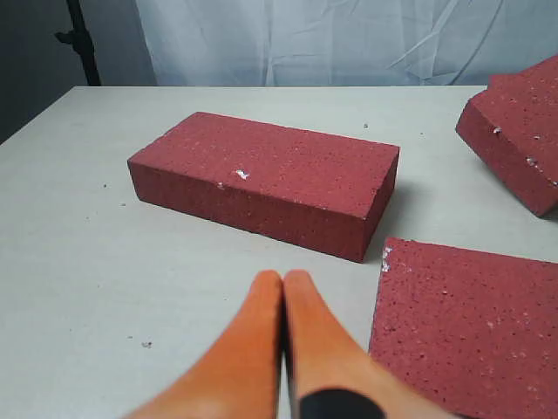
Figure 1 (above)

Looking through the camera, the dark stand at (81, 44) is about 713 mm away.
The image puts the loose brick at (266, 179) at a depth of 381 mm.
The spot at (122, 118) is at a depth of 610 mm.
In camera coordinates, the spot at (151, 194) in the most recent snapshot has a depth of 432 mm.
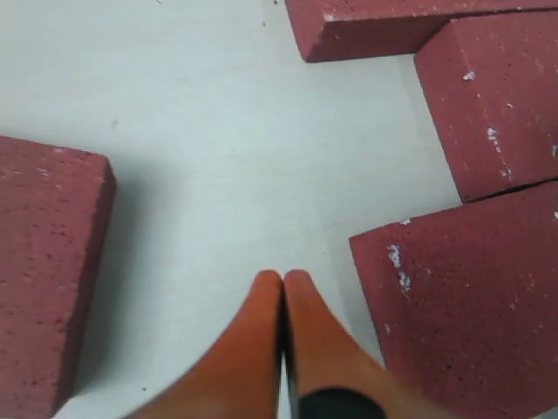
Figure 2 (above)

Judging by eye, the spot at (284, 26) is 316 mm from the camera.
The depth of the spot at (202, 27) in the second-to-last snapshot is 681 mm.
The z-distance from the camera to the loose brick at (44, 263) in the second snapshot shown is 194 mm.
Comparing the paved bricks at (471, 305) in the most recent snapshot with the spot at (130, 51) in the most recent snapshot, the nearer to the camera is the paved bricks at (471, 305) in the most recent snapshot.
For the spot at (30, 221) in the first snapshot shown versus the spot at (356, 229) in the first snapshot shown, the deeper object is the spot at (30, 221) in the first snapshot shown.
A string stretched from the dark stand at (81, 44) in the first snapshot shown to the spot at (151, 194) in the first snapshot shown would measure 420 mm.
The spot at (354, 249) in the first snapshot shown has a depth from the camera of 352 mm.
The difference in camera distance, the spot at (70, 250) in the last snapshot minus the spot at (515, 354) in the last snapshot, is -44 mm.
